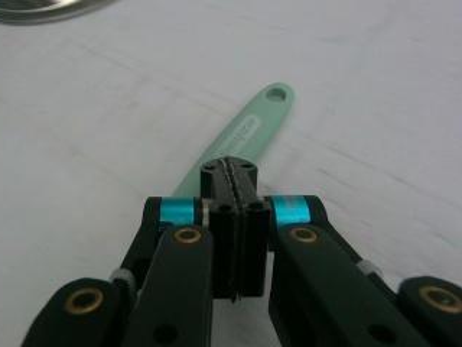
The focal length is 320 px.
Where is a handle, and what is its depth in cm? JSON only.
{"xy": [244, 133], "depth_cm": 12.2}
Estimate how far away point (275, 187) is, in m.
0.111
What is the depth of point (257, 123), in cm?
12.3
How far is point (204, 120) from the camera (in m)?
0.130
